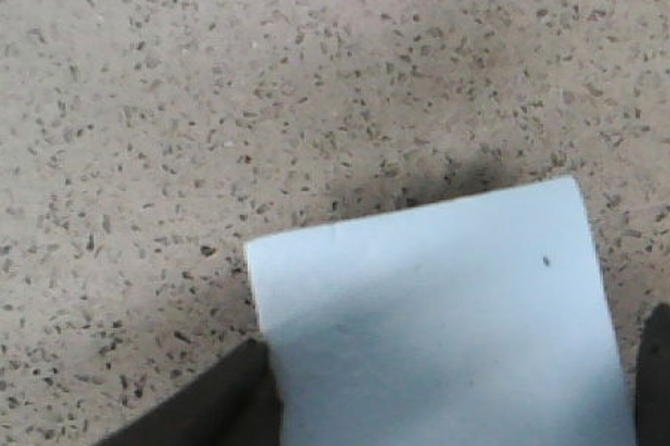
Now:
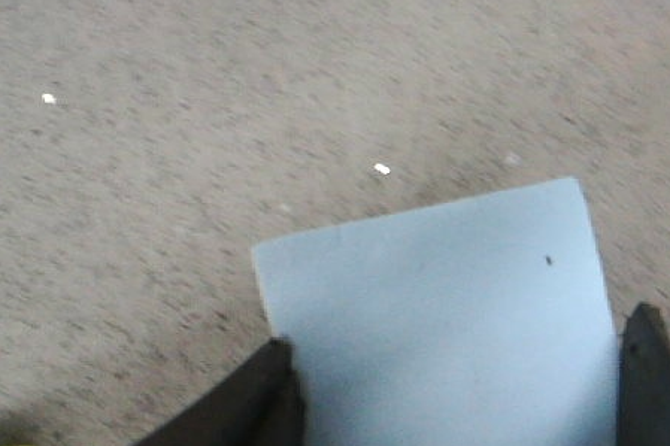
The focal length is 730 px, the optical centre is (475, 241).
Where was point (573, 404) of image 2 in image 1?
moved
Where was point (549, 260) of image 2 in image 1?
moved
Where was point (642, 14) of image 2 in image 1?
out of view
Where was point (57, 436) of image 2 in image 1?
out of view
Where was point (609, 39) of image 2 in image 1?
out of view
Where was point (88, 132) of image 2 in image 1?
hidden
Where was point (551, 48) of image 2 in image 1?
out of view
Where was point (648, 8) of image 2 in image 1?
out of view
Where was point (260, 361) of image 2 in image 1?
on the gripper
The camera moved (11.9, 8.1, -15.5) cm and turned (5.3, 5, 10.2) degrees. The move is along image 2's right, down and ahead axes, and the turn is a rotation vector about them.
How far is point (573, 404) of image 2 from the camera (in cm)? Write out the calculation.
Match in image 1: it moved, so can't triangulate
Depth: about 12.0 cm
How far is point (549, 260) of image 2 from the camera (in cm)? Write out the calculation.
Match in image 1: it moved, so can't triangulate
Depth: about 12.4 cm
